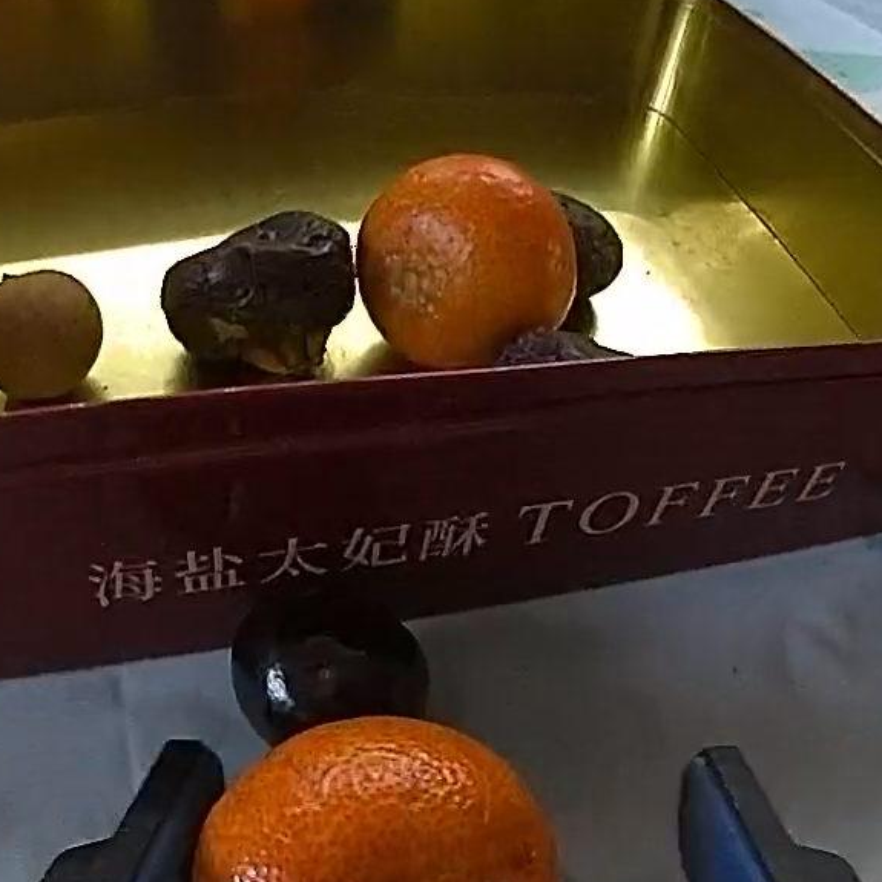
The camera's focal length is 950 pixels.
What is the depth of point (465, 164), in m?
0.165
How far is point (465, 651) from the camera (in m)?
0.146
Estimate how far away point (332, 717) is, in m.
0.116
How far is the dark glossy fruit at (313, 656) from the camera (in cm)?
12.8
